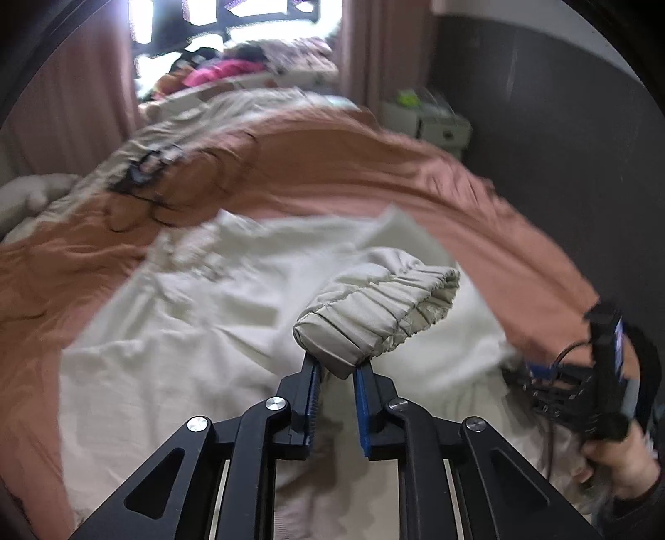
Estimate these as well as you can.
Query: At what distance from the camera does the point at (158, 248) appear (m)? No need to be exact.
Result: The depth is 0.38 meters.
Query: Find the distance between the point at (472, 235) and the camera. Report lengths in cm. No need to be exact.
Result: Approximately 45 centimeters.
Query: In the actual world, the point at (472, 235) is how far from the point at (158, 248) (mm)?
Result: Roughly 596 millimeters in a straight line.
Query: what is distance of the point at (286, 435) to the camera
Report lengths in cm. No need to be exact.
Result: Close to 7 centimeters.
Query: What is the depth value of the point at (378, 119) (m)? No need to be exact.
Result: Somewhere near 1.30 meters.
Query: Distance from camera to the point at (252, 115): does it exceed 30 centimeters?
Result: yes
